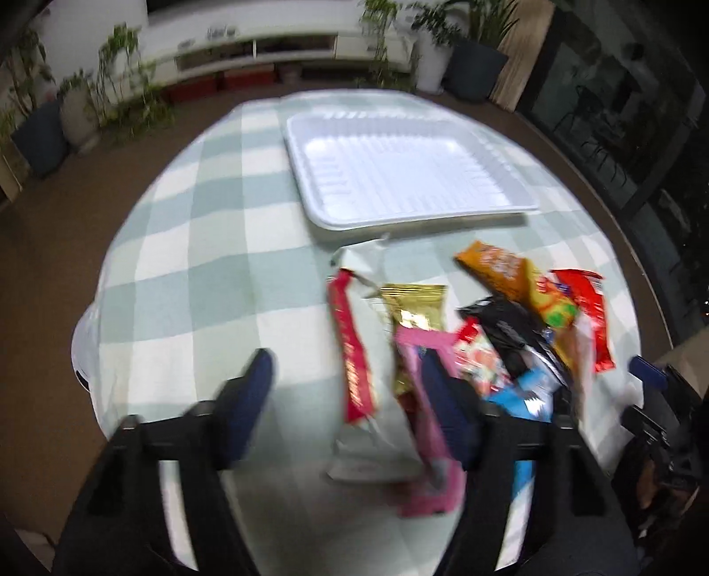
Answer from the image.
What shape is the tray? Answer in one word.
Rectangular
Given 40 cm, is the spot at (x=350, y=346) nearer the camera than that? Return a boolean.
true
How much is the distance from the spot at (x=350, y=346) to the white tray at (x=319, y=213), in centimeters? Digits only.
10.4
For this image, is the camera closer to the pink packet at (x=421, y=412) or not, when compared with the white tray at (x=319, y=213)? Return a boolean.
true
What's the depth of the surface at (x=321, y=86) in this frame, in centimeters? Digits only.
143.5
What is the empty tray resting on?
A table with a checked cloth
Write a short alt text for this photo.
Gripper over colourful packets near an empty tray
